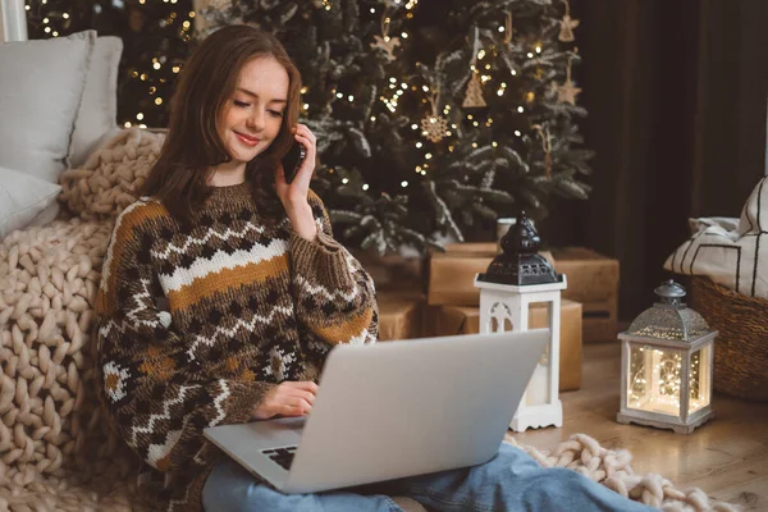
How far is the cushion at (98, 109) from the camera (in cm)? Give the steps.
Opposite edges: (109, 35), (76, 166)
Real size ≈ 30.7 cm
Apparent size = √((109 − 76)² + (166 − 35)²) = 135 px
Focal length ≈ 940 px
Distance from the camera = focal length × real size ÷ apparent size = 940 × 30.7 ÷ 135 = 213.8 cm
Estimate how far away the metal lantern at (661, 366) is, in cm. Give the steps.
Opposite edges: (670, 279), (661, 428)
Real size ≈ 36.2 cm
Apparent size = √((670 − 661)² + (428 − 279)²) = 149 px
Distance from the camera = focal length × real size ÷ apparent size = 940 × 36.2 ÷ 149 = 228.4 cm
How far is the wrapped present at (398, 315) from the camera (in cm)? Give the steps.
Opposite edges: (398, 290), (398, 339)
Real size ≈ 14.0 cm
Apparent size = 339 − 290 = 49 px
Distance from the camera = focal length × real size ÷ apparent size = 940 × 14.0 ÷ 49 = 268.6 cm
